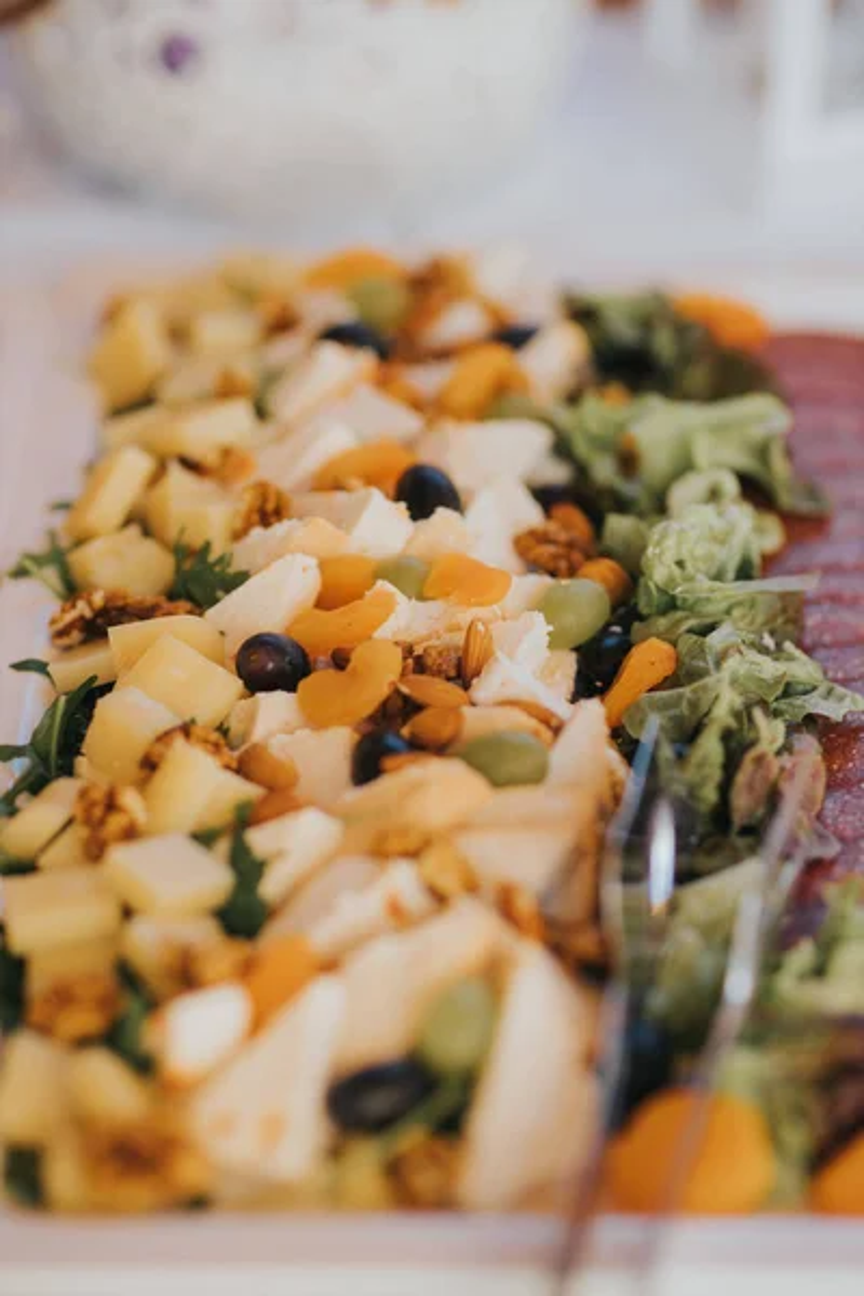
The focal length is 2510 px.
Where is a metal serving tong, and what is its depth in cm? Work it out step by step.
Location: (629, 990)
Opposite edges: (564, 1292), (655, 722)
Span in pixels = sqrt((655 - 564)^2 + (1292 - 722)^2) = 577 px
Real span: about 12.2 cm
Distance from the camera = focal length * real span / span in pixels = 2510 * 12.2 / 577 = 53.1 cm
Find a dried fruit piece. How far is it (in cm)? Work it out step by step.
Location: (713, 1165)
Opposite edges: (608, 1158), (772, 1154)
Span in pixels = sqrt((772 - 608)^2 + (1158 - 1154)^2) = 164 px
Real span: about 3.3 cm
Distance from the camera = focal length * real span / span in pixels = 2510 * 3.3 / 164 = 50.5 cm
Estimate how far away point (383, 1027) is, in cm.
52.2
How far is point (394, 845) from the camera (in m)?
0.55
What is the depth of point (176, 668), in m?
0.62
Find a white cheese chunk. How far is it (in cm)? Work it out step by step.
Location: (275, 1091)
Opposite edges: (236, 1171), (333, 977)
Span in pixels = sqrt((333 - 236)^2 + (1171 - 977)^2) = 217 px
Real span: about 4.4 cm
Distance from the camera = focal length * real span / span in pixels = 2510 * 4.4 / 217 = 50.9 cm
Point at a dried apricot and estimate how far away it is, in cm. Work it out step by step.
Location: (342, 623)
Opposite edges: (297, 640), (394, 603)
Span in pixels = sqrt((394 - 297)^2 + (640 - 603)^2) = 104 px
Real span: about 2.6 cm
Distance from the camera = focal length * real span / span in pixels = 2510 * 2.6 / 104 = 62.8 cm
